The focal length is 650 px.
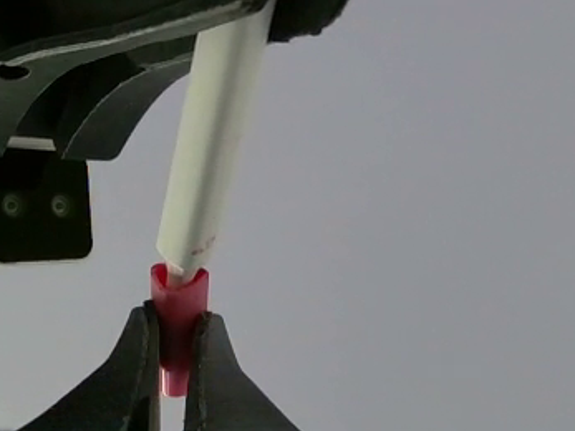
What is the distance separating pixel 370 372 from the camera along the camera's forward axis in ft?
2.243

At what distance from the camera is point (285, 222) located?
2.384 ft

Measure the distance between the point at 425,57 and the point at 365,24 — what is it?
0.076 m

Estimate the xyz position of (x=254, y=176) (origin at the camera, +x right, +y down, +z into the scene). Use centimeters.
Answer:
(-3.9, -4.4, 74.3)

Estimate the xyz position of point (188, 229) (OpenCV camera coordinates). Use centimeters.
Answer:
(-2.0, 0.3, 12.9)

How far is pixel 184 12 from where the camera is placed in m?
0.113

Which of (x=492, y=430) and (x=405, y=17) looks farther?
(x=405, y=17)

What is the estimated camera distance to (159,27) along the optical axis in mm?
118

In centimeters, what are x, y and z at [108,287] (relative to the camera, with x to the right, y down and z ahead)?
(-19.9, 8.0, 70.1)

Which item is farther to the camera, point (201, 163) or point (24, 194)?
point (24, 194)

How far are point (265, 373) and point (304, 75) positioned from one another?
13.18 inches

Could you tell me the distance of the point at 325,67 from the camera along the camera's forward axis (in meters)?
0.736

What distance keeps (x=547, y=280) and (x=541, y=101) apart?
6.92 inches

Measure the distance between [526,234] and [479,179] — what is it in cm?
7.0

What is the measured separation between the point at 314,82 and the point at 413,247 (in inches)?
8.40

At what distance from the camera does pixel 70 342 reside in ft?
2.314

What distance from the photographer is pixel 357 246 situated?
0.703 metres

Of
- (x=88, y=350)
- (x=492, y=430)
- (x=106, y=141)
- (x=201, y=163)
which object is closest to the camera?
(x=201, y=163)

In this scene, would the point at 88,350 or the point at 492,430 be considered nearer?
the point at 492,430

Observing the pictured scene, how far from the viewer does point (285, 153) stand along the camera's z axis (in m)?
0.736

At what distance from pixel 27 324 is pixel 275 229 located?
0.310m

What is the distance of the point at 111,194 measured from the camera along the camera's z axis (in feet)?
2.333

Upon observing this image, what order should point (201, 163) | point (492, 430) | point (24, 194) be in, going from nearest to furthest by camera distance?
point (201, 163)
point (24, 194)
point (492, 430)
